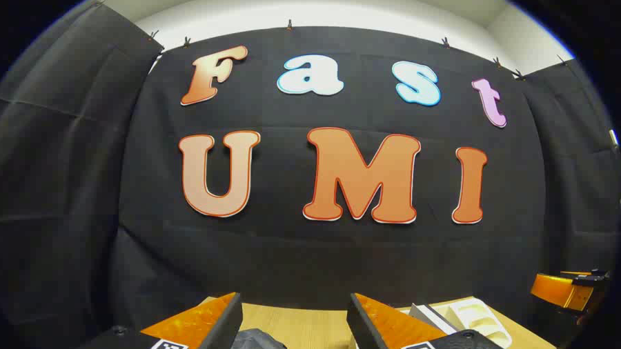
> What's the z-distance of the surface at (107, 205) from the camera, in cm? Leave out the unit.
58.6
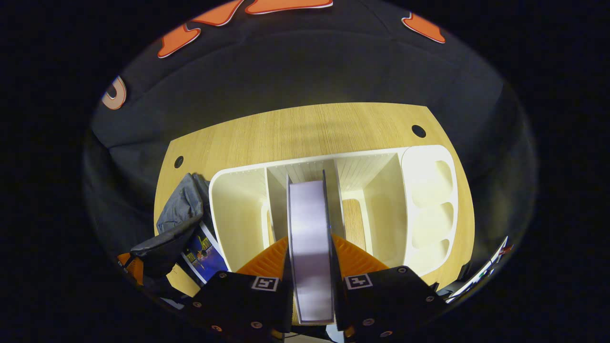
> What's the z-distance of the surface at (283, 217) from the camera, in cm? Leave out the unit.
18.7
